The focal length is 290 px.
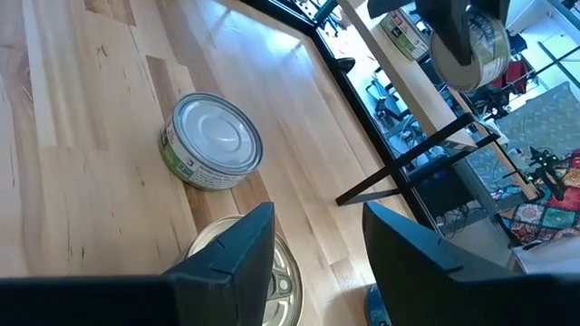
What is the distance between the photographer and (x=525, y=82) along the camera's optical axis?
3.788 m

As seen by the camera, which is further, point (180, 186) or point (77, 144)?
point (180, 186)

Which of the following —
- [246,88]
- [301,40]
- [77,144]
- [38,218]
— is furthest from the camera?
[301,40]

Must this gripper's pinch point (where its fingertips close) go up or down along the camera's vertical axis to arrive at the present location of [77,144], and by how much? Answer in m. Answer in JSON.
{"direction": "up", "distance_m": 0.031}

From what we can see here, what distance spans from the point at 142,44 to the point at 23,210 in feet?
0.648

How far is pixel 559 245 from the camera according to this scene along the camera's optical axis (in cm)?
410.6

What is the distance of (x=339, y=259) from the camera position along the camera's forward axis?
1.048 ft

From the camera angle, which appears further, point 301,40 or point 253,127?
point 301,40

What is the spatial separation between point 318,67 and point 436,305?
581 mm

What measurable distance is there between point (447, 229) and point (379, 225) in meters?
3.204

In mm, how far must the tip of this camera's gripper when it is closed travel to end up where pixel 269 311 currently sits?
108

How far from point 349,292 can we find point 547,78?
15.559 ft

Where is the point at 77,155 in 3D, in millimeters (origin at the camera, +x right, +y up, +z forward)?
(-147, 5, 196)

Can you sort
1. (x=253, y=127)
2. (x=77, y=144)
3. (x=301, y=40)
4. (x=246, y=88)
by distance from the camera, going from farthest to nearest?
(x=301, y=40)
(x=246, y=88)
(x=253, y=127)
(x=77, y=144)

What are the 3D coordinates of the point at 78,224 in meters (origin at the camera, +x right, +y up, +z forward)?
(-0.131, -0.037, 0.175)

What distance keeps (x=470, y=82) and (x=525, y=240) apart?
537.7 cm

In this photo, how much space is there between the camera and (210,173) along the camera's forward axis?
230mm

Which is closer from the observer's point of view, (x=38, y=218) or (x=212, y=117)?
(x=38, y=218)

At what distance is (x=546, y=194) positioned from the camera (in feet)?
9.666

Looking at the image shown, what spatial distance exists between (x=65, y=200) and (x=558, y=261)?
18.007 feet

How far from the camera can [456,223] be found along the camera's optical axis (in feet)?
9.330

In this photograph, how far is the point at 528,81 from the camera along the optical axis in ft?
12.349

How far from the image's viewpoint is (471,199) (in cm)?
265.8

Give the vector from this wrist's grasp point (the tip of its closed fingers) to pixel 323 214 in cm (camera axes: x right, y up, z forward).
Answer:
(2.2, -4.1, 23.6)

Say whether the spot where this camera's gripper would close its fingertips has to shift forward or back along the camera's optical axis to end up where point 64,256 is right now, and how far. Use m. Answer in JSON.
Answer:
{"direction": "forward", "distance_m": 0.053}

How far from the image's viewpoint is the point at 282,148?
36.0cm

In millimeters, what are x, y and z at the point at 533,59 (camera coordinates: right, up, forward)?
(3013, 1321, 3706)
